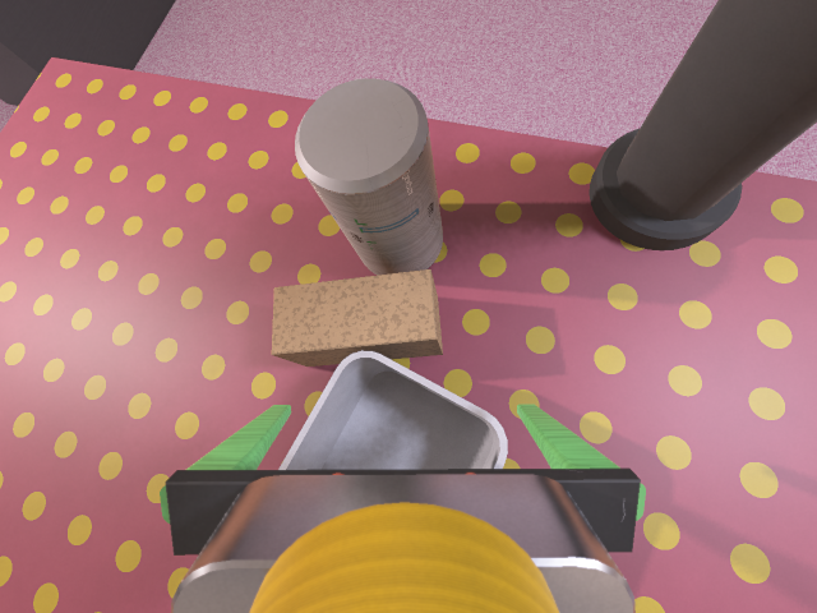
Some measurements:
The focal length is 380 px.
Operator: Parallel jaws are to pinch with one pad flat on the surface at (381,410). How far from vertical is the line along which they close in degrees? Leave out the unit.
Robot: 0
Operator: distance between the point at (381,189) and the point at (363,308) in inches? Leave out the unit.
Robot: 3.0
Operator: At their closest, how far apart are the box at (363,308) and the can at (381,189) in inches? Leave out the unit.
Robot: 0.6
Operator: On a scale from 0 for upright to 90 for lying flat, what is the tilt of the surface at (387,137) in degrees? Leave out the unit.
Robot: 90
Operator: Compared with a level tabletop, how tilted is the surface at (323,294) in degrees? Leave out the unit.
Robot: 0
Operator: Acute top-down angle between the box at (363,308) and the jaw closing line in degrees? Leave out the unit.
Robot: 4
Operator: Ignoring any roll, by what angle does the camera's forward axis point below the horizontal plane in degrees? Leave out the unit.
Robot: 71
